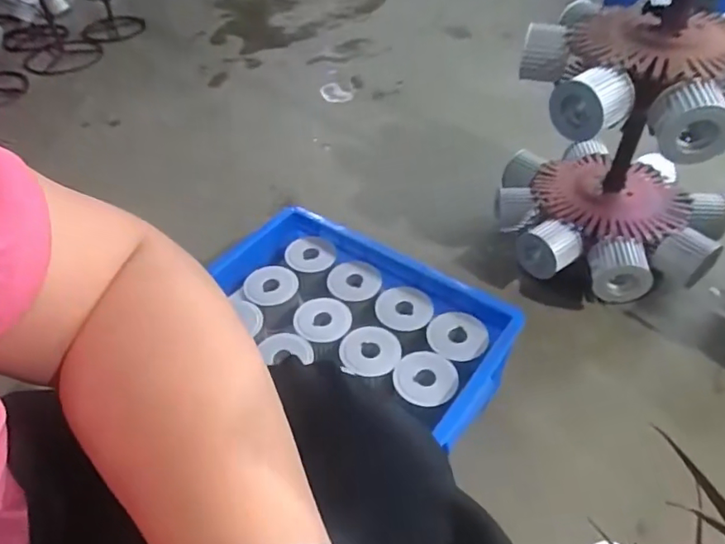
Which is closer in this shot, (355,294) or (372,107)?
(355,294)

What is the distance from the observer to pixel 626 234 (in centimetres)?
80.8

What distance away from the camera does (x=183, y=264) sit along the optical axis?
0.897 ft

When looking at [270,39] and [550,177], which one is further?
[270,39]

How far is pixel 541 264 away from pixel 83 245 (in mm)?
711

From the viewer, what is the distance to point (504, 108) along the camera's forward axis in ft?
4.18

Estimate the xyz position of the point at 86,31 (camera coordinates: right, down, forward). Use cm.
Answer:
(-85.3, -74.4, 168.4)

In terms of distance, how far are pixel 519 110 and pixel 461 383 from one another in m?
0.82

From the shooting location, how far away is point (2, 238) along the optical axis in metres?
0.19

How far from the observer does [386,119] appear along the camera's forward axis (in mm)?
1290

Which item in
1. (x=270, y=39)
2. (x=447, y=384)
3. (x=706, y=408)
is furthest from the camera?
(x=270, y=39)

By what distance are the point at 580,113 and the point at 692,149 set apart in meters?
0.13

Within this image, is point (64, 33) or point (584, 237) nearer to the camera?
point (584, 237)

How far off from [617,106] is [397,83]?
90.8cm

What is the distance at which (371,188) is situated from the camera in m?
1.33

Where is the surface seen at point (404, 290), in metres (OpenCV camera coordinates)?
(0.058, 0.026, 0.768)

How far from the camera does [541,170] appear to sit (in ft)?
3.08

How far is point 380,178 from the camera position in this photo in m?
1.30

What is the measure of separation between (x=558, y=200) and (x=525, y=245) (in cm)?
12.1

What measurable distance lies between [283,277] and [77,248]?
1.787 ft

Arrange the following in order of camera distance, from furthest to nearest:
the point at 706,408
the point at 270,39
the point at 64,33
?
the point at 270,39 → the point at 64,33 → the point at 706,408

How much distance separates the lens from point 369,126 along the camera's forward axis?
131.8cm

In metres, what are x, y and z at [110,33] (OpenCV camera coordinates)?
(-0.750, -0.708, 1.624)
